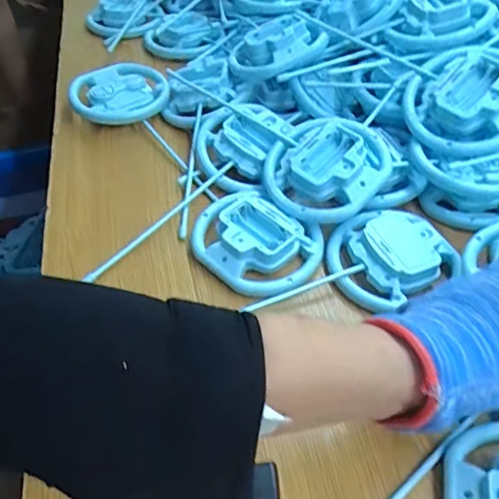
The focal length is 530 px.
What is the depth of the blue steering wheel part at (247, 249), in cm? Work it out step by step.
Edge pixels: (198, 216), (312, 277)
True size: about 10.1 cm
Size in pixels = sqrt((312 - 198)^2 + (277 - 216)^2) = 129 px
Distance from the camera = focal length * true size / size in pixels = 530 * 10.1 / 129 = 41.5 cm
